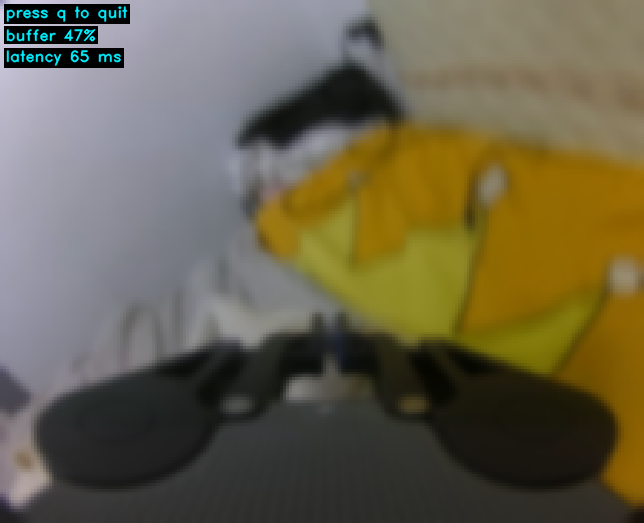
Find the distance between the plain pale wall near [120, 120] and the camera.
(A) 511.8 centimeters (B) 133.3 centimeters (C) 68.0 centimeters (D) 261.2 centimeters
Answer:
C
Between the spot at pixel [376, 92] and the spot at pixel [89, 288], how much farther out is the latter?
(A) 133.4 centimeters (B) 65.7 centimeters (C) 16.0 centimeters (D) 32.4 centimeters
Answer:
C
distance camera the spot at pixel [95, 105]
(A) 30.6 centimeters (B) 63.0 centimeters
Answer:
B
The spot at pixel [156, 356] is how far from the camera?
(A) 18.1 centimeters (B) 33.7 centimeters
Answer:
B
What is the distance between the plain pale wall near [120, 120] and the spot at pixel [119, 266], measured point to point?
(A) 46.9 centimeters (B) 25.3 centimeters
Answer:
A
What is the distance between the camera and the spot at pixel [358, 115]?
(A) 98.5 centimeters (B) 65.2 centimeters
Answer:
B
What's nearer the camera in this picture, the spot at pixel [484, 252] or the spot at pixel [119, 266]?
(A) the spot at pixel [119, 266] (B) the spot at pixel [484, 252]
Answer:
B
